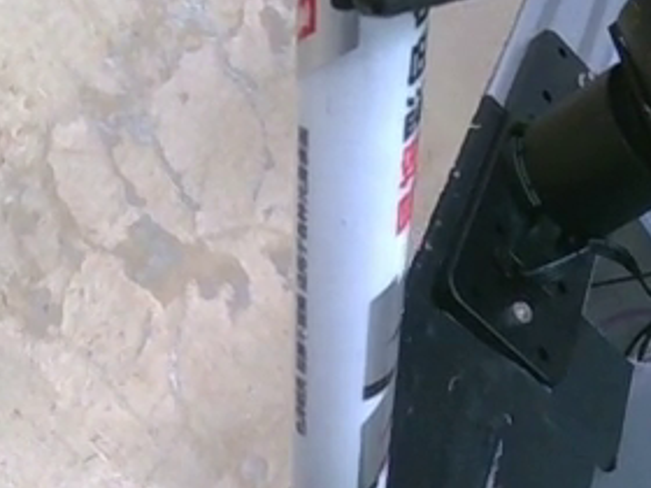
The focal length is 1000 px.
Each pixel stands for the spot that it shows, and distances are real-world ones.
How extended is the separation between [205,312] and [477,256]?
0.131 meters

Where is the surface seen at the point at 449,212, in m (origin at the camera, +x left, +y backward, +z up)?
(-0.053, -0.423, 0.012)

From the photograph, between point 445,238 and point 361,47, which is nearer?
point 361,47

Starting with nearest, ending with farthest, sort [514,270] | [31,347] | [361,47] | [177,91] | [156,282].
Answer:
1. [361,47]
2. [31,347]
3. [156,282]
4. [177,91]
5. [514,270]

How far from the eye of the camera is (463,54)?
486 mm

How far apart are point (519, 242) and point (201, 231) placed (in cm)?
14.8

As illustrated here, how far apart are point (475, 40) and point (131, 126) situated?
21.4 centimetres

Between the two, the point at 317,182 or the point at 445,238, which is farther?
the point at 445,238

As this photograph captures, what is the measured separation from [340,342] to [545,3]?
49.5 cm

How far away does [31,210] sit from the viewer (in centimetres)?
30.7

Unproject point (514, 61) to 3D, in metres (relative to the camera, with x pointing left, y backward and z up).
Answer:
(-0.095, -0.507, 0.090)

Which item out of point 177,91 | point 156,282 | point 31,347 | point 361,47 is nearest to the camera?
point 361,47

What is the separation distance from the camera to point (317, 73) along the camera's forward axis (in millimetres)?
78

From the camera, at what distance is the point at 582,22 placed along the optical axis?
56.2cm

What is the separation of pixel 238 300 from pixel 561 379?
15.3 centimetres

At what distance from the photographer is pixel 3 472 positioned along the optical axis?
0.265 meters

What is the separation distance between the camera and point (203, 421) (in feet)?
1.018

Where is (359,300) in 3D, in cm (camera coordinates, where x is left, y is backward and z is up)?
(-0.3, -8.7, -0.5)

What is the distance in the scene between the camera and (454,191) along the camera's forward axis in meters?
0.431

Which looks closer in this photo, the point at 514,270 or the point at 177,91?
the point at 177,91

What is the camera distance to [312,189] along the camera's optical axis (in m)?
0.083

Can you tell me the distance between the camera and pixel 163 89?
0.360 metres

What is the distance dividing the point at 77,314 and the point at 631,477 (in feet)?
0.822
